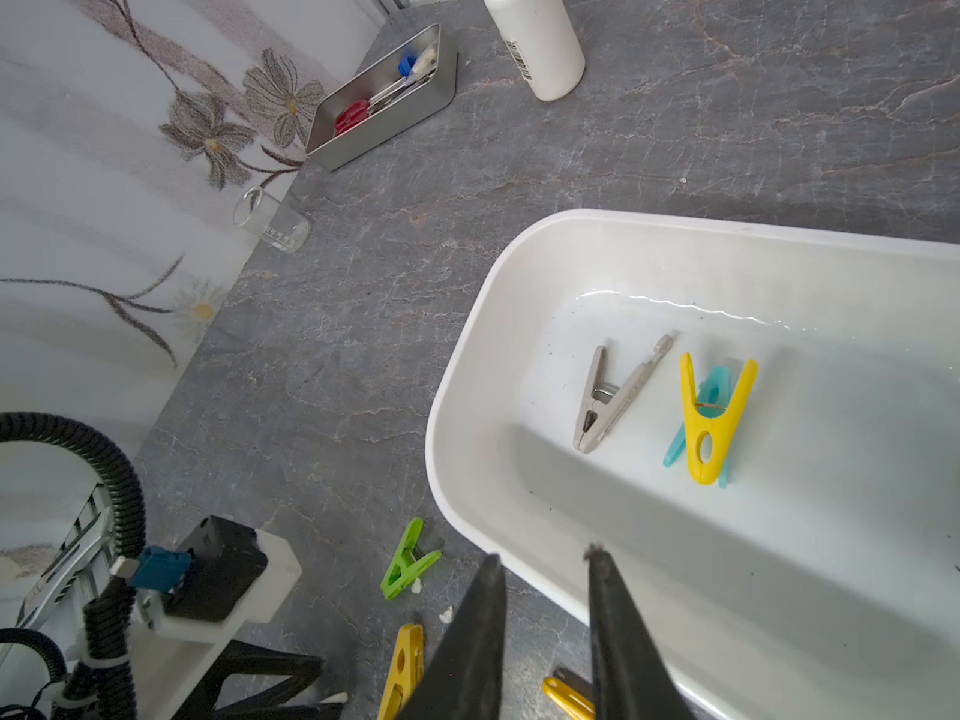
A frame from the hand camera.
Which side of the image would the grey pin located at (614, 398) move toward on its way to the box located at (452, 386), the left or the right?
a. left
b. right
Answer: a.
Without touching the camera, which way should the yellow pin located at (712, 424) be moved sideways so that it's centred horizontally in the frame?
a. right
b. left
Answer: b.
To get to the box located at (452, 386) in this view, which way must the teal pin located at (676, 448) slide, left or right?
a. right
b. left
Answer: b.
